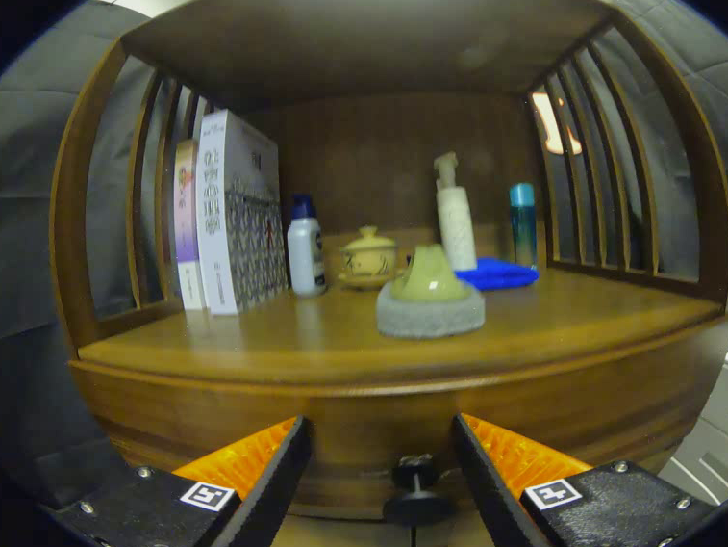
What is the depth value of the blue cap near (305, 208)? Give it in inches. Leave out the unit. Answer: 14.5
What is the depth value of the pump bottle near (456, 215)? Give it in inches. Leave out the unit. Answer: 15.4
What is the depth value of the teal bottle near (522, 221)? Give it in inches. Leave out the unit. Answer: 14.8
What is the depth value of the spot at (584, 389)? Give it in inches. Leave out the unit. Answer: 5.2
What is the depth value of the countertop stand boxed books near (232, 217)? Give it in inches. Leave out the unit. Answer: 11.9
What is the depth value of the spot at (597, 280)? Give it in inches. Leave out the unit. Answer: 11.7
